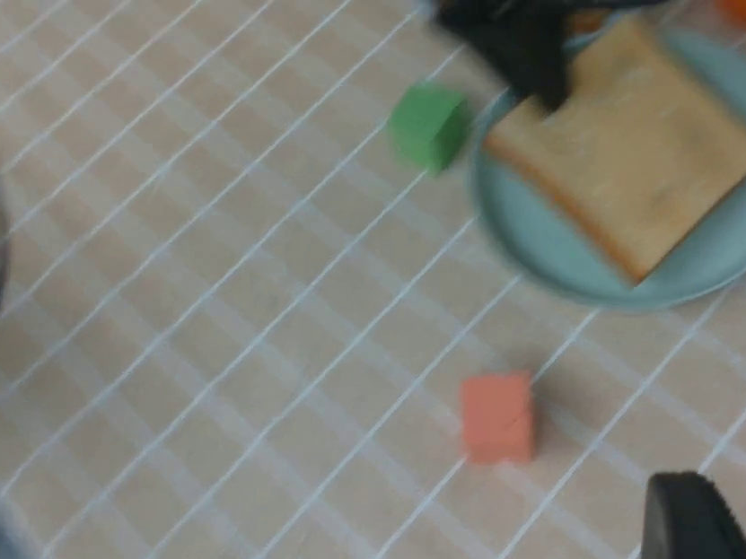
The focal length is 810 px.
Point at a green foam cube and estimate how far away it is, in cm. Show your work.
Location: (431, 113)
Edges: (410, 160), (449, 90)
Size in the image = √((449 - 410)² + (160 - 90)²) = 80 px
Actual size ≈ 4.9 cm
Depth = focal length × actual size / size in the image = 810 × 4.9 / 80 = 49.6 cm
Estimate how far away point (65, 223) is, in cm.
55.2
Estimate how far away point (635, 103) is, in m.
0.453
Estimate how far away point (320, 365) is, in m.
0.475
